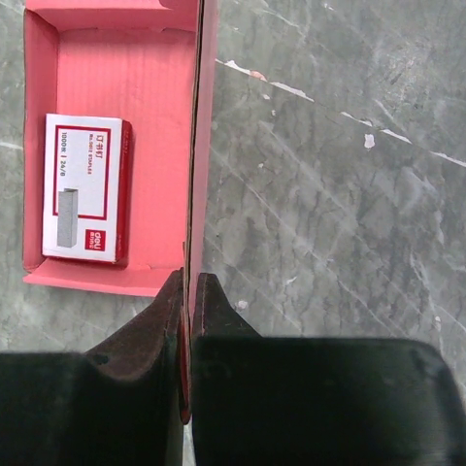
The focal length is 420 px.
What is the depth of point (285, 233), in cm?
22.8
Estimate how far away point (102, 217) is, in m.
0.20
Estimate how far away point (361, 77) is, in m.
0.23
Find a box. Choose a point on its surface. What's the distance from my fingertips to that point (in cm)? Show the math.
Where the fingertips would meet: at (196, 284), depth ≈ 14.9 cm
Box: at (85, 140), depth ≈ 19.8 cm
Ahead = object depth − fingertip depth = 19.8 − 14.9 = 4.9 cm
Right of the fingertips ≈ -5.4 cm
Down from the fingertips ≈ -6.1 cm
Straight-line distance = √(ahead² + right² + down²) = √(4.9² + (-5.4)² + (-6.1)²) = 9.5 cm
